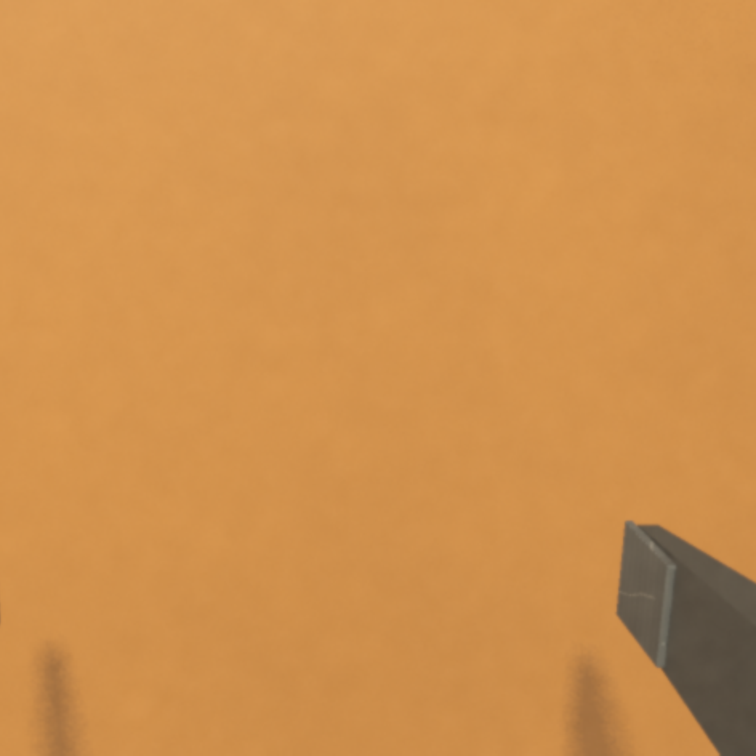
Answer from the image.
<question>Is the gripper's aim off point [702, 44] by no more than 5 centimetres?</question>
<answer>No</answer>
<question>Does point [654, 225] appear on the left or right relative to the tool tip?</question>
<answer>right</answer>
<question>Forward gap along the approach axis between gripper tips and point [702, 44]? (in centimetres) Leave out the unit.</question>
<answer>3.1</answer>
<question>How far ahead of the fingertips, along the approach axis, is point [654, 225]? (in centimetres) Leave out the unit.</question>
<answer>3.2</answer>
